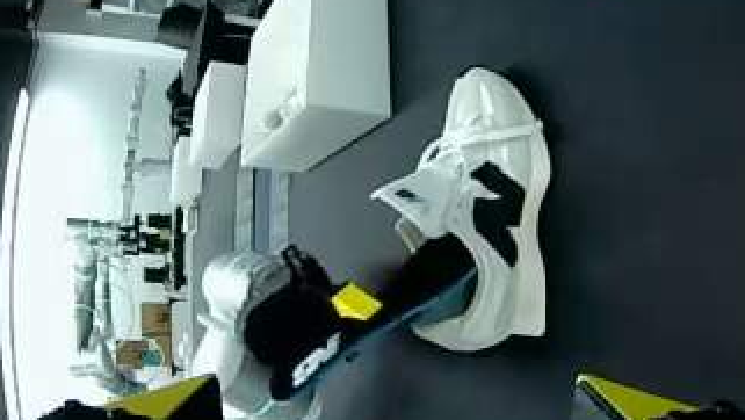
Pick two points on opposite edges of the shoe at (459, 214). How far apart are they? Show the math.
Physical size ≈ 14.6 cm
Endpoints: (398, 231), (543, 192)
Size in pixels = sqrt((543 - 398)^2 + (231 - 192)^2) = 150 px
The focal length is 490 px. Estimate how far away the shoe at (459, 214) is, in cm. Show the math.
Distance from the camera = focal length * physical size / size in pixels = 490 * 14.6 / 150 = 47.7 cm
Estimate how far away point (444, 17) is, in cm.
63.2
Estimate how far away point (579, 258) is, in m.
0.422
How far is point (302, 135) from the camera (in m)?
0.798
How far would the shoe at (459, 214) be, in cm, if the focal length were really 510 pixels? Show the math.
Distance from the camera = focal length * physical size / size in pixels = 510 * 14.6 / 150 = 49.6 cm
